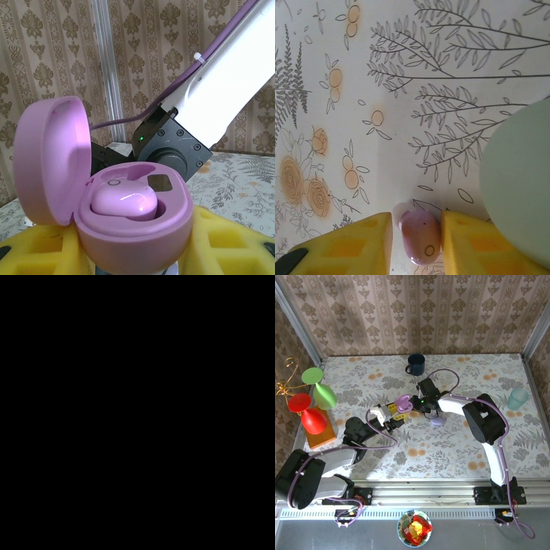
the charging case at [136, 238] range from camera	6 cm
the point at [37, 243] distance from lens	6 cm
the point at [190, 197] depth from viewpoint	7 cm
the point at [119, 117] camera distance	92 cm
